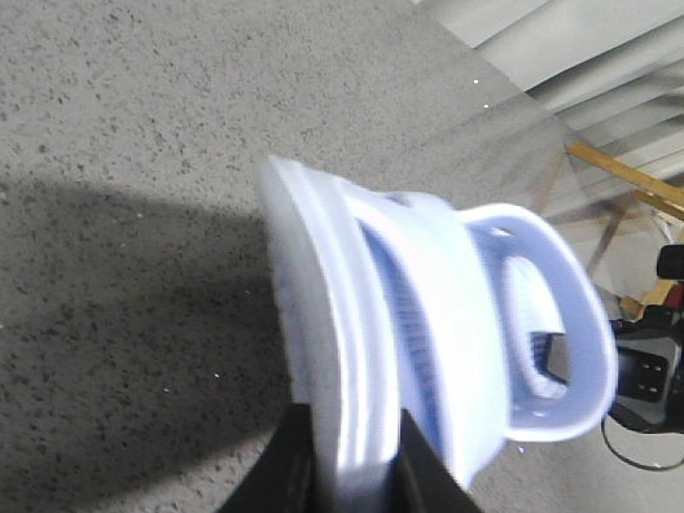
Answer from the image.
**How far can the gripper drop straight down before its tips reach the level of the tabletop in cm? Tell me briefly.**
The fingertips are 11.8 centimeters off the tabletop.

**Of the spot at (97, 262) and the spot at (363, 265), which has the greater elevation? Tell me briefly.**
The one that's higher is the spot at (363, 265).

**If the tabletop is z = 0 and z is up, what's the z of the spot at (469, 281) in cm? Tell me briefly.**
Measured up from the tabletop, the spot at (469, 281) is at 12.1 centimeters.

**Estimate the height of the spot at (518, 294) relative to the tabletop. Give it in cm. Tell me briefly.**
The spot at (518, 294) is 10.0 centimeters above the tabletop.

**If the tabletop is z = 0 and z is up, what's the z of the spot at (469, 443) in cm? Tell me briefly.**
The spot at (469, 443) is 11.5 centimeters above the tabletop.

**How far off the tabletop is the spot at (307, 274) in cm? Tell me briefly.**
Measured up from the tabletop, the spot at (307, 274) is at 12.5 centimeters.

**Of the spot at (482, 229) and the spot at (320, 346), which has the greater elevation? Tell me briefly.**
Of the spot at (482, 229) and the spot at (320, 346), the spot at (320, 346) is higher.

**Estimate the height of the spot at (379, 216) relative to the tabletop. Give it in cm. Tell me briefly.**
Relative to the tabletop, the height of the spot at (379, 216) is 11.9 centimeters.

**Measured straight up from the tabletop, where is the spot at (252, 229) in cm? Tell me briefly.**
Relative to the tabletop, the height of the spot at (252, 229) is 0.0 centimeters.

